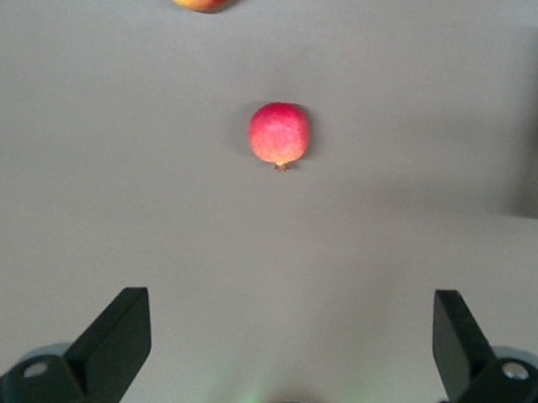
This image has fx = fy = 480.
Tell me whether the small round red fruit at pixel (280,123) sits left of the fingers.
A: No B: Yes

B

Quick check: fingertips to the small round red fruit at pixel (280,123), along the approach axis, how far?
A: 42.8 cm B: 21.3 cm

A

Up or down, and how much, to bring the fingers in line with the small round red fruit at pixel (280,123) in the wrist camera picture?
A: up 3.5 cm B: down 3.5 cm

A

